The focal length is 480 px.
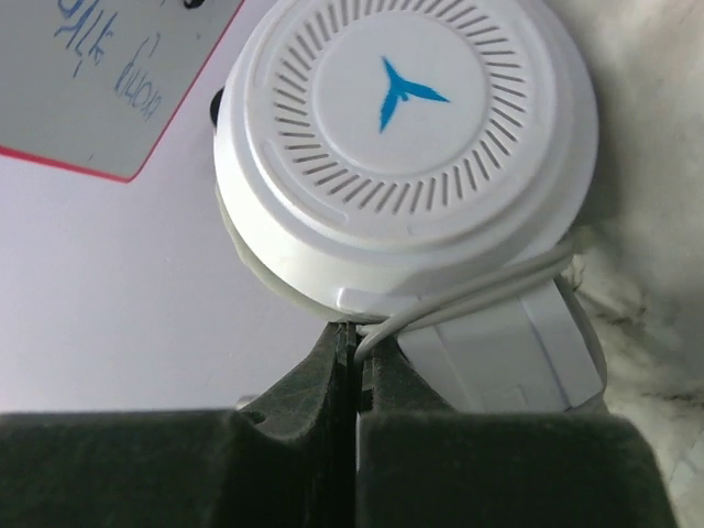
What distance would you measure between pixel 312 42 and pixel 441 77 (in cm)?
3.2

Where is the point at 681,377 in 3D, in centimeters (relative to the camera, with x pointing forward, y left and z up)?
(12.1, -8.8, -3.1)

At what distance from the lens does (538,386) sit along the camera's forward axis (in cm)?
11.0

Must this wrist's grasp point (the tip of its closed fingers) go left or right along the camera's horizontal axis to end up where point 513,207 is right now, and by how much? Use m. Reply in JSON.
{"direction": "right", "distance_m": 0.032}

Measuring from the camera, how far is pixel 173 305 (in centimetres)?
60.5

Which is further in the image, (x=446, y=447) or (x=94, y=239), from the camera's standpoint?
(x=94, y=239)

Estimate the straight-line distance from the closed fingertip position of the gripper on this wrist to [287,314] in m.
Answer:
0.47

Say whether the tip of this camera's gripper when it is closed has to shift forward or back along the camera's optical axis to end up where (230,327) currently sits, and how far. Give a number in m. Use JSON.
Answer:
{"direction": "forward", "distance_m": 0.459}

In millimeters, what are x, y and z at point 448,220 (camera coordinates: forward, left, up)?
(103, -21, 9)

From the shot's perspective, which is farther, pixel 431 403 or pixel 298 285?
pixel 298 285

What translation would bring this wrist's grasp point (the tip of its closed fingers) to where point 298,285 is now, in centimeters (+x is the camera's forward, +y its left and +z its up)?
(-3.0, 1.7, 1.4)

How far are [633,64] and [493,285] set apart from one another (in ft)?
0.20

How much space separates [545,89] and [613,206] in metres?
0.04

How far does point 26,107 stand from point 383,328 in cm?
30.0

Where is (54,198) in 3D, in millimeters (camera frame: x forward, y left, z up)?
(605, 365, 80)

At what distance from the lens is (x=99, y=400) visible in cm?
59.3

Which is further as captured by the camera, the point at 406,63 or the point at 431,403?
the point at 406,63

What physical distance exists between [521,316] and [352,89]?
0.219 feet

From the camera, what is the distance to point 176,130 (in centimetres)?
61.9

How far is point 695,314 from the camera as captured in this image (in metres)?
0.11

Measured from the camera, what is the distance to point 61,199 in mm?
606

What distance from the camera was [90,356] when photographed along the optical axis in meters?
0.60

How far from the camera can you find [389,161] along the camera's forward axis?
109mm

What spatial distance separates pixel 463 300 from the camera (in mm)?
110

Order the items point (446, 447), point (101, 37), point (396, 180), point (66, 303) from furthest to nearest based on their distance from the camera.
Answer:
point (66, 303) → point (101, 37) → point (396, 180) → point (446, 447)

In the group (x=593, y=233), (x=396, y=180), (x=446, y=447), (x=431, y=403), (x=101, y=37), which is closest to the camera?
(x=446, y=447)

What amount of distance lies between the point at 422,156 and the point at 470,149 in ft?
0.04
